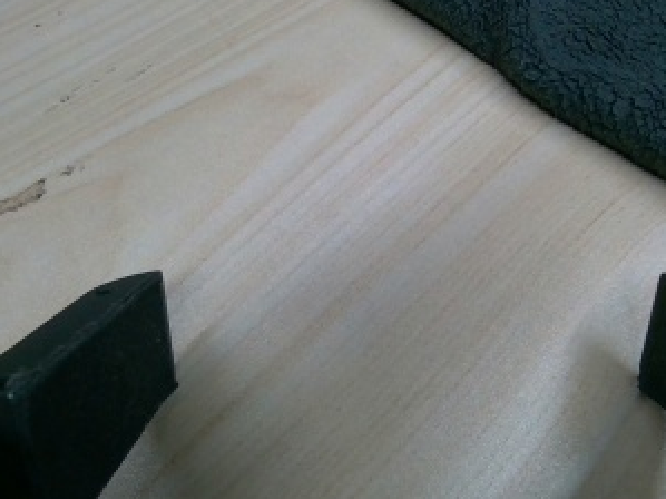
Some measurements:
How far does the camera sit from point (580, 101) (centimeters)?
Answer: The camera is 11.9 cm from point (580, 101).
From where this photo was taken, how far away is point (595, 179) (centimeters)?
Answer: Roughly 11.4 cm.
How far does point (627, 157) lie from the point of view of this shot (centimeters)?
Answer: The camera is 11.7 cm from point (627, 157).
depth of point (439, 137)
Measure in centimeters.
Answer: I'd say 12.3 cm.
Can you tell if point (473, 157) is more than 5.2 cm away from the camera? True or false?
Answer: true
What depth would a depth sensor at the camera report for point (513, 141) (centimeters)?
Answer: About 12.1 cm from the camera.
